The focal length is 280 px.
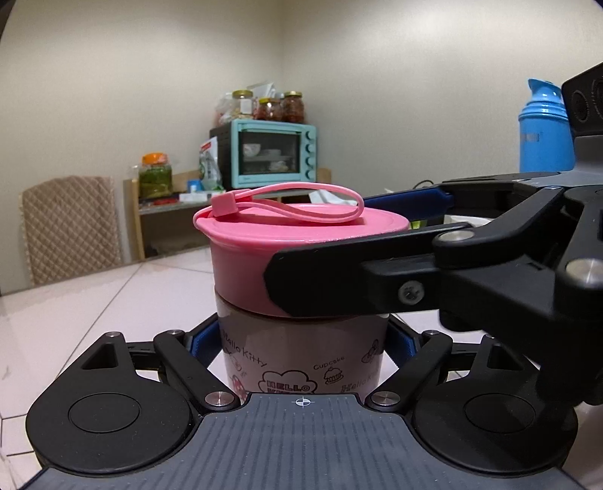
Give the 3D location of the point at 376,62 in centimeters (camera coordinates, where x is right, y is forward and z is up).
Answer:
(31.5, 97.8, 79.2)

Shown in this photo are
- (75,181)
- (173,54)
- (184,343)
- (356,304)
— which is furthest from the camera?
(173,54)

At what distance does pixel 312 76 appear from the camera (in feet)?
4.083

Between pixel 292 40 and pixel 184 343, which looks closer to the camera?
pixel 184 343

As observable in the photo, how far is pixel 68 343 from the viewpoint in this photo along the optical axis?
217mm

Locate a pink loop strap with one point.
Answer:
(302, 200)

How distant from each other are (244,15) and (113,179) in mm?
1134

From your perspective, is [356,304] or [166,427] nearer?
[166,427]

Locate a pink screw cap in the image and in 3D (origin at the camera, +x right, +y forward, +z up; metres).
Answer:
(260, 249), at (-0.012, 0.083, 0.000)

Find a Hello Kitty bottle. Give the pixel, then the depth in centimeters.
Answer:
(302,354), 9.2 centimeters

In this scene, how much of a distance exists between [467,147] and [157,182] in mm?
1186

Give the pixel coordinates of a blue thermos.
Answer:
(545, 128)

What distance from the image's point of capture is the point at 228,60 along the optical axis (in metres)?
1.191

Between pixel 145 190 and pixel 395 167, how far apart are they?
101.8 centimetres

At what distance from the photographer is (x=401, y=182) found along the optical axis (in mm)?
1042

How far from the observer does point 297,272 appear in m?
0.078

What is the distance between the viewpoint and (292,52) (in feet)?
4.260

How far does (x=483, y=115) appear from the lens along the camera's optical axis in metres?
0.738

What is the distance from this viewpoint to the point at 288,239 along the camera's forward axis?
8.1 centimetres

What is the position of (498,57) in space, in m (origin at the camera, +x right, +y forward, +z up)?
(0.675, 0.621, 0.658)

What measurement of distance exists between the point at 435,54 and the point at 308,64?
69.4 cm
